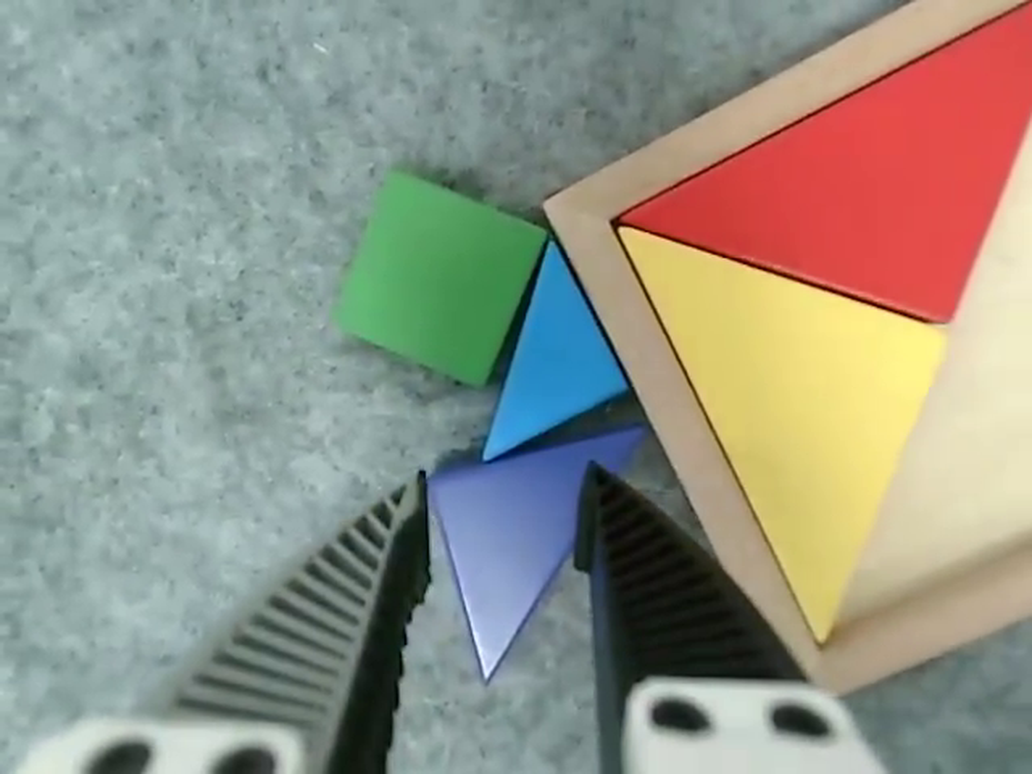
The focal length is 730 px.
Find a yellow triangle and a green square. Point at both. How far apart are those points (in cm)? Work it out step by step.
Yellow triangle: pixel (811, 379), depth ≈ 15.1 cm
Green square: pixel (442, 266), depth ≈ 15.1 cm
Difference across the image ≈ 8.0 cm
Depth difference = 15.1 - 15.1 = 0.0 cm
Total distance = √(difference across the image² + depth difference²) = √(8.0² + 0.0²) = 8.0 cm
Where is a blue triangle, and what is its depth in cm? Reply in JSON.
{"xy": [565, 371], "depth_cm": 15.3}
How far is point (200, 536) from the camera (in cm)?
17.0
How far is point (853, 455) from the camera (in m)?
0.15
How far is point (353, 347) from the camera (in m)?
0.16
